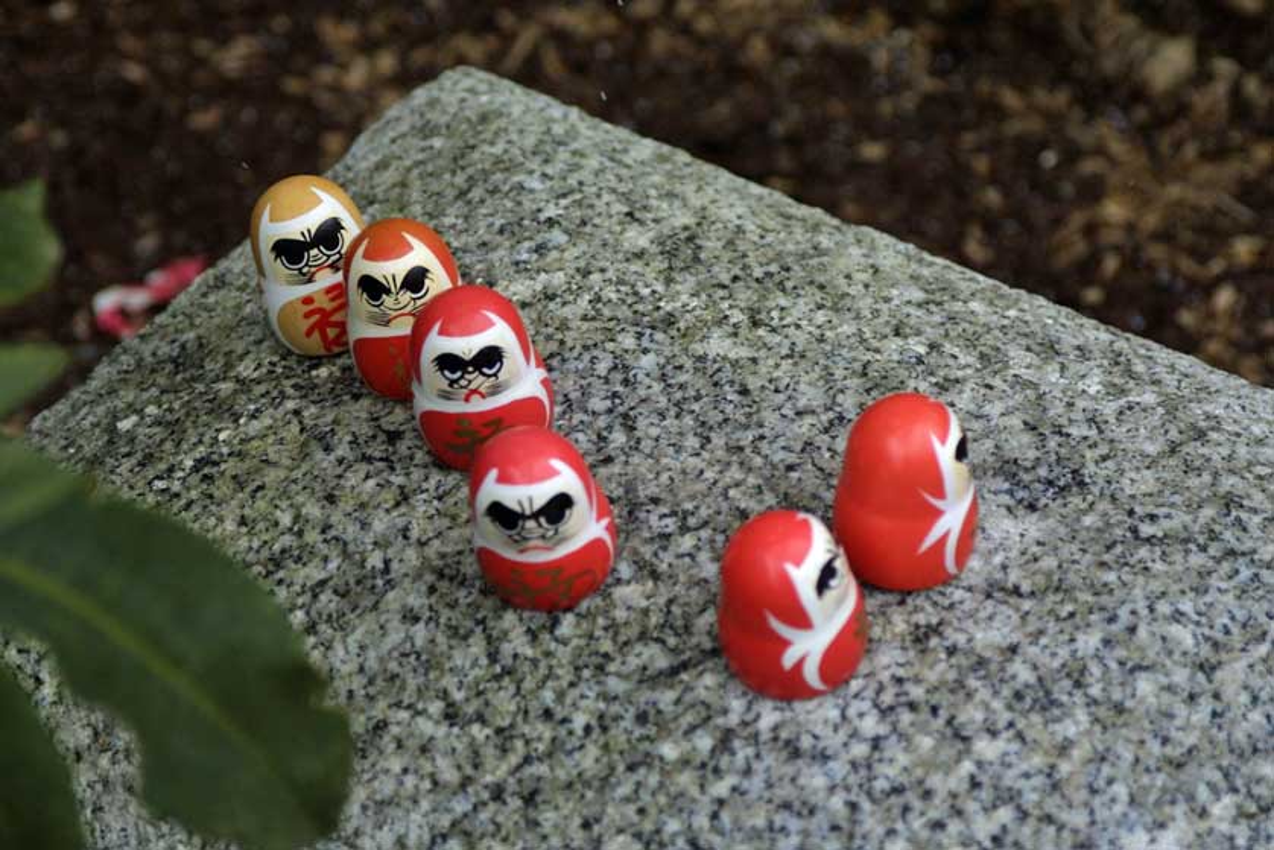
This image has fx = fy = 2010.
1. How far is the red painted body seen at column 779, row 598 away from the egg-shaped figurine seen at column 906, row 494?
around 0.036 m
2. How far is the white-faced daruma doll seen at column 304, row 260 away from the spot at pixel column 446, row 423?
around 0.060 m
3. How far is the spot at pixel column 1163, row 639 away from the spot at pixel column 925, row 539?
around 0.054 m
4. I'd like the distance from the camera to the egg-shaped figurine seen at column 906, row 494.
around 0.406 m
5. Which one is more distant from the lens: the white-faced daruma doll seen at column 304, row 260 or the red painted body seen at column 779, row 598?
the white-faced daruma doll
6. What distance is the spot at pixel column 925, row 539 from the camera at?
around 0.411 m
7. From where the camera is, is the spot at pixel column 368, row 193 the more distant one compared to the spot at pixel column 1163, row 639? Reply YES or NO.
YES
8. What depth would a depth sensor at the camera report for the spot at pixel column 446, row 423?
around 0.443 m
